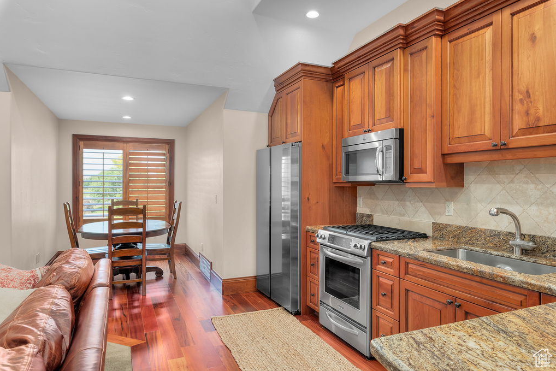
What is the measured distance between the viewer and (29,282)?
2033 mm

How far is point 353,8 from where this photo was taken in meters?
2.99

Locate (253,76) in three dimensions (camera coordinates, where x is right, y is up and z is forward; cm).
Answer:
(-27, 121, 376)

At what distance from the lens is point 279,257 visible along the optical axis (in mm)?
3635

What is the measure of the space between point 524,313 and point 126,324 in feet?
10.5

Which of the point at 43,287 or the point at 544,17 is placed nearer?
the point at 43,287

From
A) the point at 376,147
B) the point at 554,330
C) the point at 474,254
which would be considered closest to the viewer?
the point at 554,330

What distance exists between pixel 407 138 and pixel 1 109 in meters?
3.83

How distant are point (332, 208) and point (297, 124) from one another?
0.93 m

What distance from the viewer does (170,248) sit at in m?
4.64

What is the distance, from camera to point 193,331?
3059 millimetres

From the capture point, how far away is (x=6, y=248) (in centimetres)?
337

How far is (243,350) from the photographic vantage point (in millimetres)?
2677

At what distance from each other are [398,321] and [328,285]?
2.61 feet

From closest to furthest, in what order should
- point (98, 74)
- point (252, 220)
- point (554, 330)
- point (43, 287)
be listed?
1. point (554, 330)
2. point (43, 287)
3. point (98, 74)
4. point (252, 220)

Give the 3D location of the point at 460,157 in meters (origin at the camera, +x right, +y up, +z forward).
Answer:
(1.24, 0.19, 2.31)

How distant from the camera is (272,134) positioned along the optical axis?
4.18 metres

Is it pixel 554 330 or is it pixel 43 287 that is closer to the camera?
pixel 554 330

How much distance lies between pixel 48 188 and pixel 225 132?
3098 mm

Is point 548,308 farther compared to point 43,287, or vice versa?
point 43,287

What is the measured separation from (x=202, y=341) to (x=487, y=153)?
258 centimetres

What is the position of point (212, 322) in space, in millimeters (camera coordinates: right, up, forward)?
(-622, -1302, 3239)

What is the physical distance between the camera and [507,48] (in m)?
1.99
